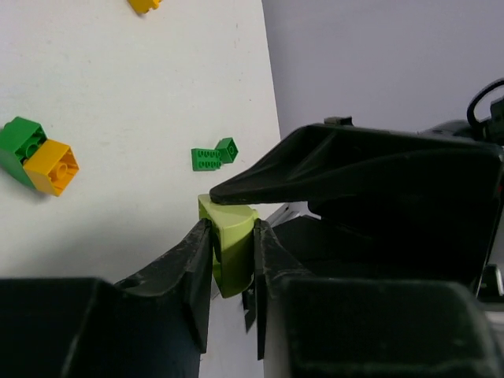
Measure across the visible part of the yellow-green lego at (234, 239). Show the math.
Physical size ~ 3.8 cm
Endpoints: (226, 205), (246, 287)
Size in pixels = sqrt((246 - 226)**2 + (287 - 205)**2) = 84 px
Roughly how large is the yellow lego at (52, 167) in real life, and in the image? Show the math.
Physical size ~ 3.9 cm
Endpoints: (35, 185), (70, 150)
Size in pixels = sqrt((70 - 35)**2 + (185 - 150)**2) = 49 px
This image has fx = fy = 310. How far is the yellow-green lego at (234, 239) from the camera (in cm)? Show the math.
Depth = focal length * physical size / size in pixels = 310 * 3.8 / 84 = 14.0 cm
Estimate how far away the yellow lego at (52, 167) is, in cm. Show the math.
Depth = focal length * physical size / size in pixels = 310 * 3.9 / 49 = 24.7 cm
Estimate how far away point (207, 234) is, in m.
0.128
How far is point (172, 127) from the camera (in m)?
0.424
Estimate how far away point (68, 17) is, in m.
0.292
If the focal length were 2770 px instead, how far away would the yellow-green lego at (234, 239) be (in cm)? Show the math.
Depth = focal length * physical size / size in pixels = 2770 * 3.8 / 84 = 125.3 cm
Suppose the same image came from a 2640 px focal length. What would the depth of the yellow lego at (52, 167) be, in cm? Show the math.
Depth = focal length * physical size / size in pixels = 2640 * 3.9 / 49 = 210.1 cm
